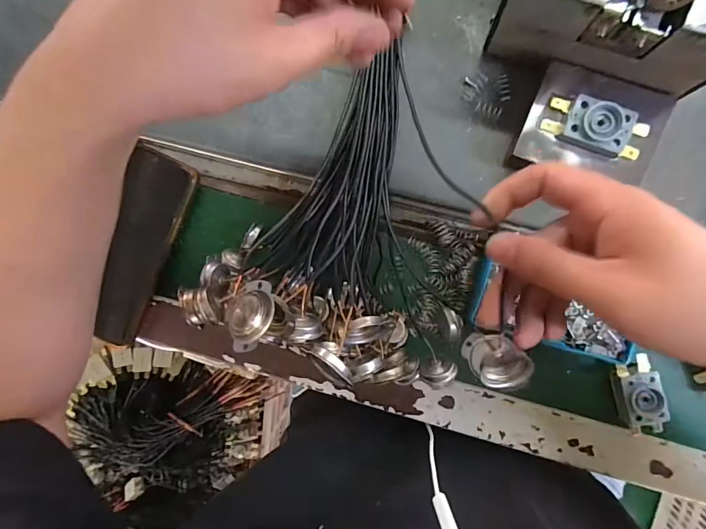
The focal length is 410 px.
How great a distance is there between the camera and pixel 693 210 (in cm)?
27.5

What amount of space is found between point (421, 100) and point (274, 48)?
0.16 m

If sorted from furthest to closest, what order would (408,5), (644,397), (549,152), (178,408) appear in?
(178,408)
(644,397)
(549,152)
(408,5)

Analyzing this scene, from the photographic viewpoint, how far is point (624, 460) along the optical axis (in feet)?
1.03

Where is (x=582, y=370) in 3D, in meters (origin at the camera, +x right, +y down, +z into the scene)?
(0.179, 0.082, 0.319)

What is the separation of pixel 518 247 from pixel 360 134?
0.14m

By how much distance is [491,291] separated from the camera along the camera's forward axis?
216mm

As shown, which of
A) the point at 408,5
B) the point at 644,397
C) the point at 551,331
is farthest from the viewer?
the point at 644,397

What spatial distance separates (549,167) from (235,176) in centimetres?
24.2

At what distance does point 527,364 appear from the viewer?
0.22 m

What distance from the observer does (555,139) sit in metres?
0.26

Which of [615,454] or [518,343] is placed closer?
[518,343]

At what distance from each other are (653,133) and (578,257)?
0.442ft

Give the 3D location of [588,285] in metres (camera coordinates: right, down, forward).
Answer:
(0.102, 0.009, 0.178)

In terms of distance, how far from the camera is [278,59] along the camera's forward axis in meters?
0.16

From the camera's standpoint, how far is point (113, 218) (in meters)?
0.21

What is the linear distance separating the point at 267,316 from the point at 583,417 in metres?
0.26

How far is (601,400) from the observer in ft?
1.04

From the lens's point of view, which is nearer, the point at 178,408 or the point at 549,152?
the point at 549,152

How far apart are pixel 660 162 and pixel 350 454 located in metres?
0.45

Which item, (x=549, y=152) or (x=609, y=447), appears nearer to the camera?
(x=549, y=152)

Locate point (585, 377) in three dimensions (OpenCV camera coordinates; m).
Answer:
(0.181, 0.088, 0.319)

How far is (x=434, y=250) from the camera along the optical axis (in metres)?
0.32
